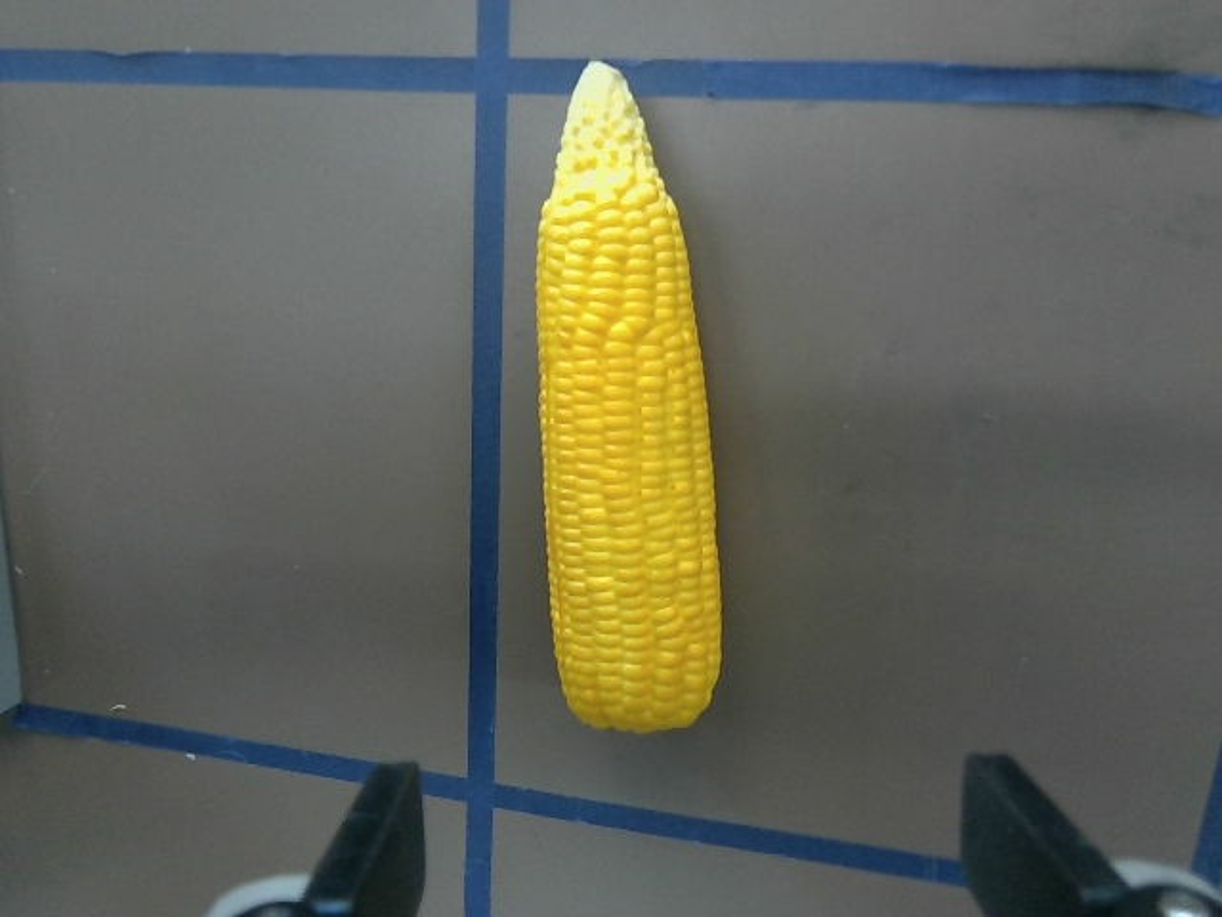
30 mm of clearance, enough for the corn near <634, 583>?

no

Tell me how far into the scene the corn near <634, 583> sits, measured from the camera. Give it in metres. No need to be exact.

0.24 m

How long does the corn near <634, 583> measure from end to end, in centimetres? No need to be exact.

18 cm

